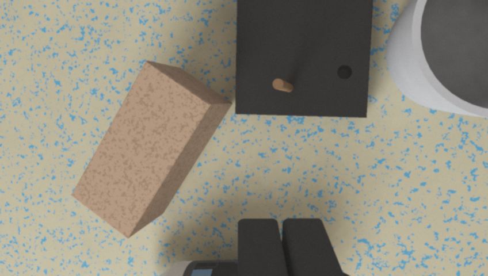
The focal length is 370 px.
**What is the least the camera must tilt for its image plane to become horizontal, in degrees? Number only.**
14

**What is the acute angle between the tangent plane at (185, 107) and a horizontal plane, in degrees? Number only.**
0

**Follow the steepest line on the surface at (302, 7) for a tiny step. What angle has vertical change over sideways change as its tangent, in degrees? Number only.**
0

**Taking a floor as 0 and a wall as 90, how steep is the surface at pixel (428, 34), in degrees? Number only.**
0

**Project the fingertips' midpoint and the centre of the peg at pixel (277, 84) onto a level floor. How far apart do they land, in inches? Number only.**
2

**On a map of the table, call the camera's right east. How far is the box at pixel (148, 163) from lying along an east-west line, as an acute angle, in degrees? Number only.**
57

